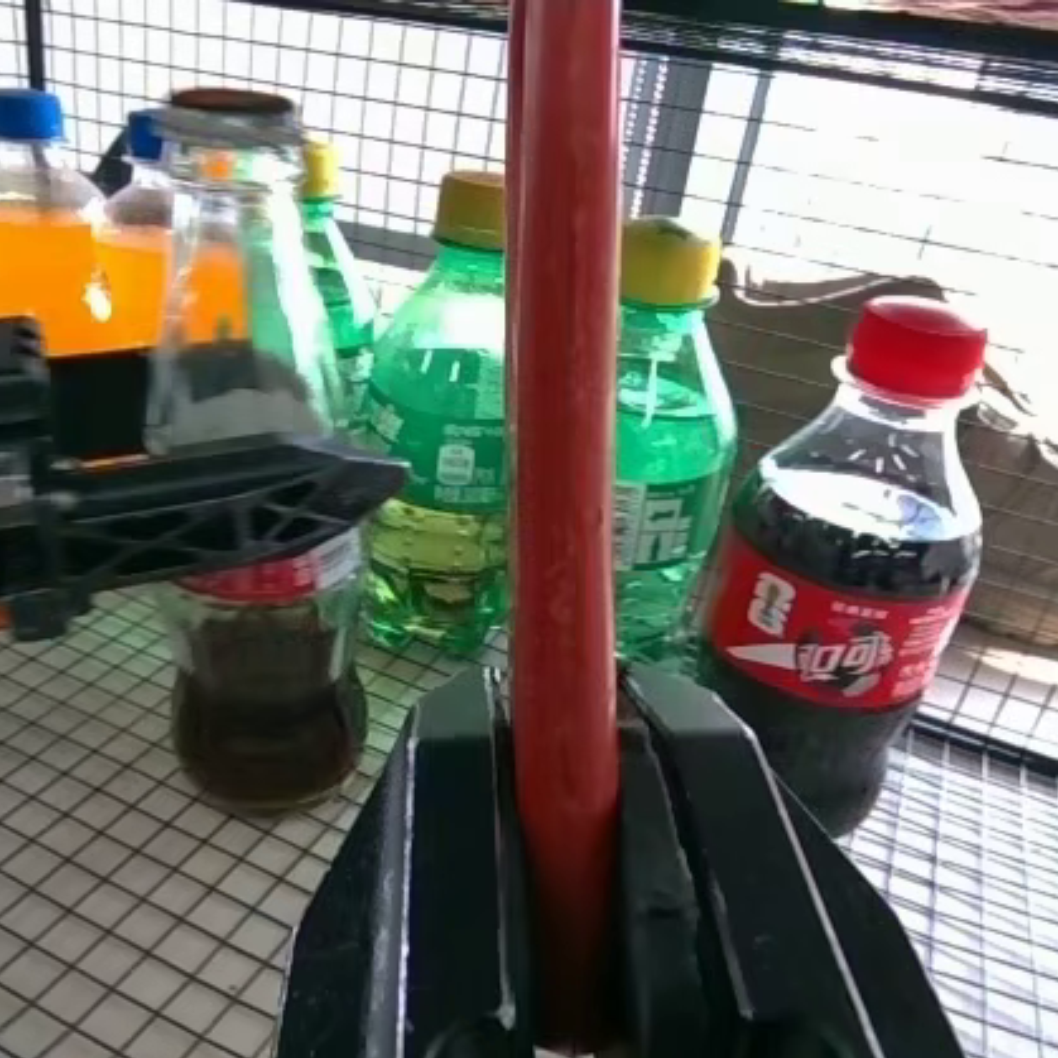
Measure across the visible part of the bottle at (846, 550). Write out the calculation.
Physical span ≈ 5.9 cm
Edges: (733, 499), (963, 603)
Span in the image = √((963 − 733)² + (603 − 499)²) = 252 px
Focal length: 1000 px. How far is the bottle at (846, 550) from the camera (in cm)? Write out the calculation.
Depth = focal length × physical span ÷ span in the image = 1000 × 5.9 ÷ 252 = 23.4 cm
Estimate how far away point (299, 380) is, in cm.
23.0
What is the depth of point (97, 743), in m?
0.30
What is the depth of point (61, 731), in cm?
30.1
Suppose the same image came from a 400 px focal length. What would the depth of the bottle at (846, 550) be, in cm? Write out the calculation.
Depth = focal length × physical span ÷ span in the image = 400 × 5.9 ÷ 252 = 9.4 cm
